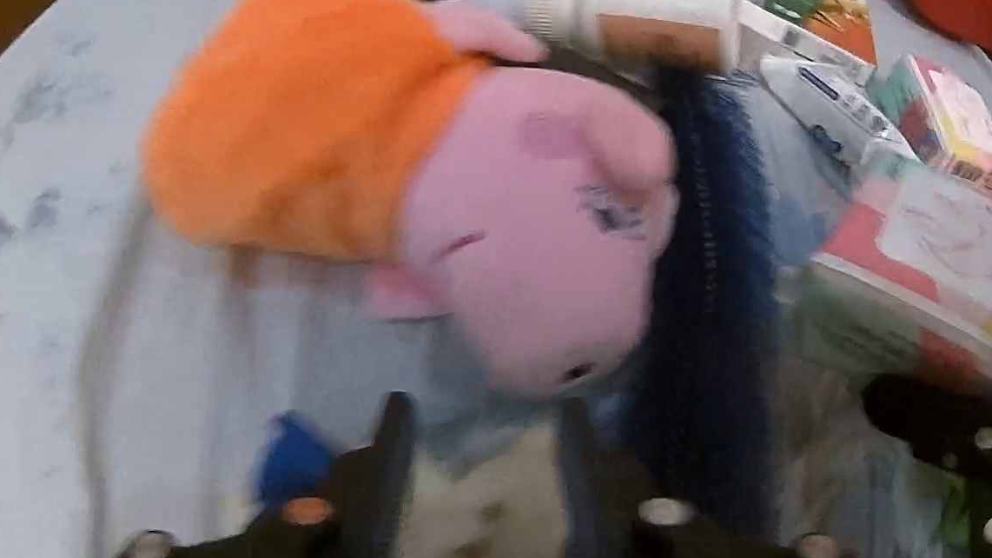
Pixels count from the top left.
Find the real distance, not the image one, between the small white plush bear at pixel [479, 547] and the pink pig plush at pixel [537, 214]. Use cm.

10.3 cm

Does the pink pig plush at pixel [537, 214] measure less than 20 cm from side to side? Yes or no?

Yes

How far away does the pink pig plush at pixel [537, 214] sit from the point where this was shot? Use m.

0.139 m

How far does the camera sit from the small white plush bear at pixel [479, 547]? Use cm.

15.2 cm

